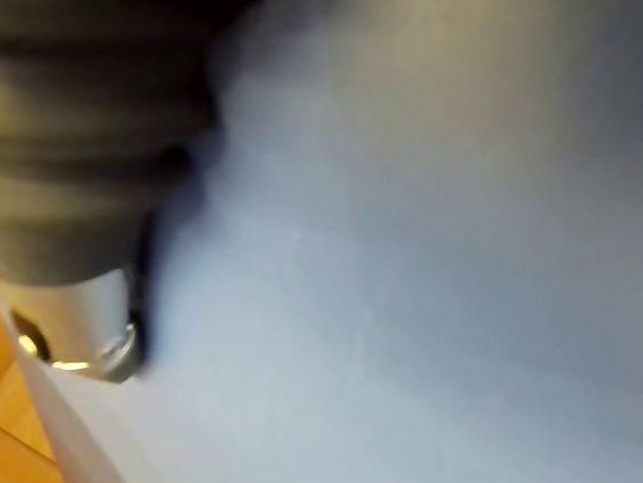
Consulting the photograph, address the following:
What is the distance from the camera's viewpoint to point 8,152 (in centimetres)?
10.2

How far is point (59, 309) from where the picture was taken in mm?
168

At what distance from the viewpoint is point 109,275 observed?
0.160m

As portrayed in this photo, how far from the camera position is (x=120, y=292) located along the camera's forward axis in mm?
173

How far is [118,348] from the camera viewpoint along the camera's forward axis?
183 mm

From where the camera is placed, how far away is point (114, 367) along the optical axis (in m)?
0.188

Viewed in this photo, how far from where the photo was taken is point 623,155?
0.273ft

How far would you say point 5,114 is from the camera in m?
0.096
